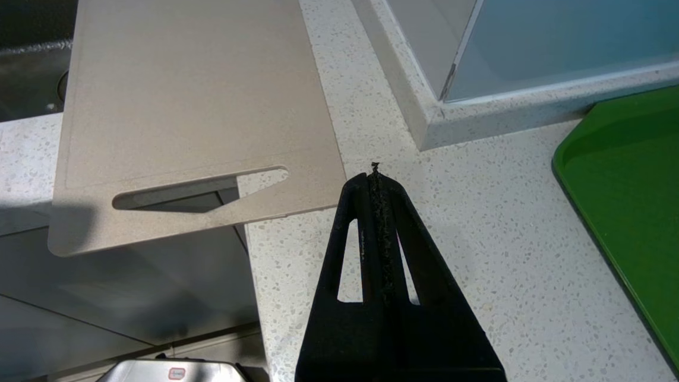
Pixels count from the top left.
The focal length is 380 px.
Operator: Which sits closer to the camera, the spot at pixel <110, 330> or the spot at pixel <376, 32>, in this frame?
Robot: The spot at pixel <376, 32> is nearer the lens.
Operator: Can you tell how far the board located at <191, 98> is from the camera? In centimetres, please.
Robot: Estimated at 39.5 cm.
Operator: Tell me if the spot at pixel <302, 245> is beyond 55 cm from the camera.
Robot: no
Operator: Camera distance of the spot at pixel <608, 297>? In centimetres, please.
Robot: It's about 31.0 cm away.
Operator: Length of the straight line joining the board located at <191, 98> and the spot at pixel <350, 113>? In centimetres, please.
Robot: It's about 16.4 cm.
